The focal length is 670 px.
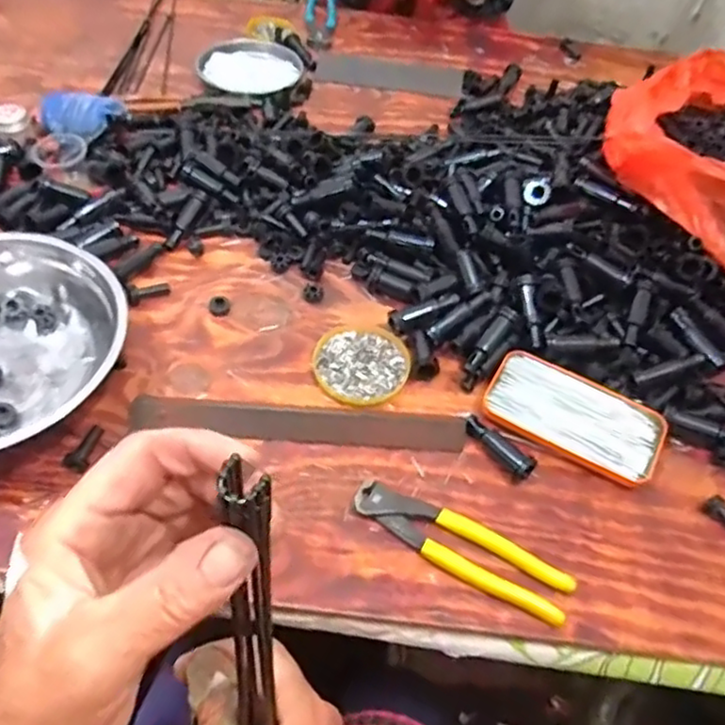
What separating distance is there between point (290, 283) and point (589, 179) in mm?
326

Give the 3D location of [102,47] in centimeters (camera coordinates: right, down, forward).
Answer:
(-36.4, -44.0, 93.4)

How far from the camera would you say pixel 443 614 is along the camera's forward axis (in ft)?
1.535

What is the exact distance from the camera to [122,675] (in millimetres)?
208

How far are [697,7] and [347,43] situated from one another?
3.354ft

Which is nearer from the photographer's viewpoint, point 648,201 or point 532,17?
point 648,201

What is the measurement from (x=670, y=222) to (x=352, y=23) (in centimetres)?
63.5

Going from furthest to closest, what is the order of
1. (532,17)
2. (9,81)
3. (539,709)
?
(532,17) → (539,709) → (9,81)

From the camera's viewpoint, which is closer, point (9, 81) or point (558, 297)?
point (558, 297)

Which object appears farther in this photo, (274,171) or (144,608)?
(274,171)

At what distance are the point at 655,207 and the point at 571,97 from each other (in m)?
0.306

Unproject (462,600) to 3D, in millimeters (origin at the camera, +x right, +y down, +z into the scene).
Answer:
(70, 167, 468)

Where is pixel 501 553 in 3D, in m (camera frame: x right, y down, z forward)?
(0.103, 0.142, 0.495)

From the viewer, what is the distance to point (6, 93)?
81.7 centimetres

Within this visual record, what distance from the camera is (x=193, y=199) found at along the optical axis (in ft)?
2.226

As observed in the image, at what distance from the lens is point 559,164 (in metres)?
0.703

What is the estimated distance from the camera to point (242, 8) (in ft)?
3.424

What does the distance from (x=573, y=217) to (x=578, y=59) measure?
0.490 meters

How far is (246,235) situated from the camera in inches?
27.12

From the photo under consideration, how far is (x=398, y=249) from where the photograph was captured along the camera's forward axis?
66.6 cm

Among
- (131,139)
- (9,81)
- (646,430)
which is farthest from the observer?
(9,81)

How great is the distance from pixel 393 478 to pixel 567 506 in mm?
139

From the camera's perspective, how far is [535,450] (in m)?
0.556
